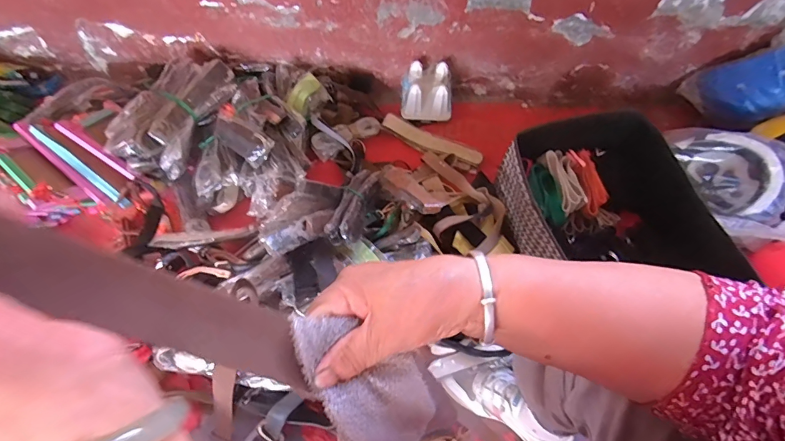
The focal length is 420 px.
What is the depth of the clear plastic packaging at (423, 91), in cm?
102.3
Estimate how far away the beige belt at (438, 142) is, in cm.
101.6
